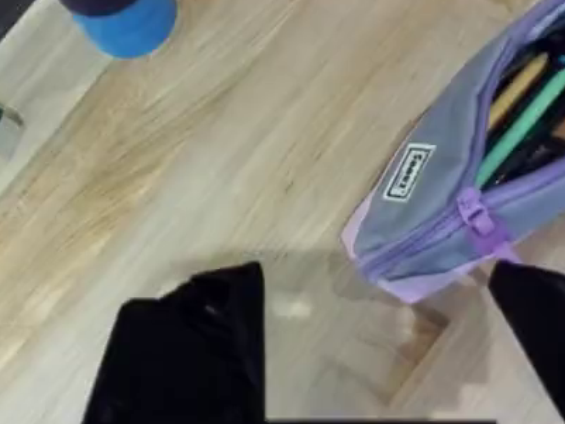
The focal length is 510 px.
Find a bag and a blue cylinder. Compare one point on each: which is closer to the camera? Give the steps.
Bag: at (429, 227), depth ≈ 28.0 cm
Blue cylinder: at (126, 11), depth ≈ 34.9 cm
Compare the depths: 28.0 < 34.9
Closer: bag
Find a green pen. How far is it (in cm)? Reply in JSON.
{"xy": [510, 138], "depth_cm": 31.9}
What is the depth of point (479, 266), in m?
0.352
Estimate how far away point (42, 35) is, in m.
0.411
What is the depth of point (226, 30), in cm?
39.6
